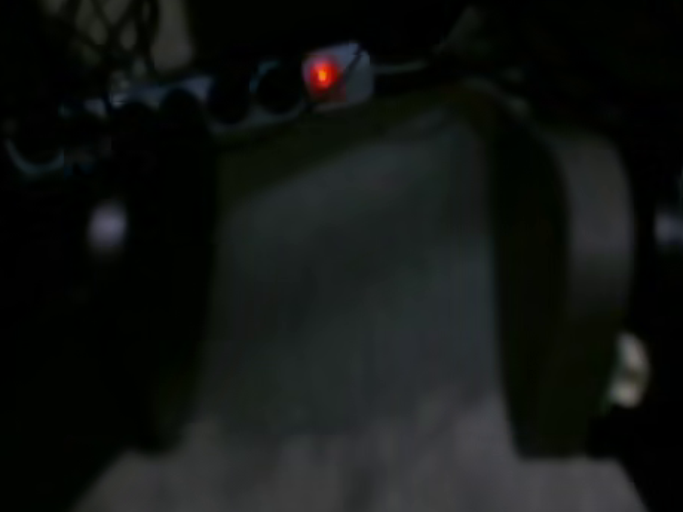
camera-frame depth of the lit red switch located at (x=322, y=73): 656 millimeters
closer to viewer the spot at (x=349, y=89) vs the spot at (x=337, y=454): the spot at (x=349, y=89)
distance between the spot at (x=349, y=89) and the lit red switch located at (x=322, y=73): 26 millimeters
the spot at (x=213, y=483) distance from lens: 878 millimeters
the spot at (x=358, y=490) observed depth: 867 millimeters
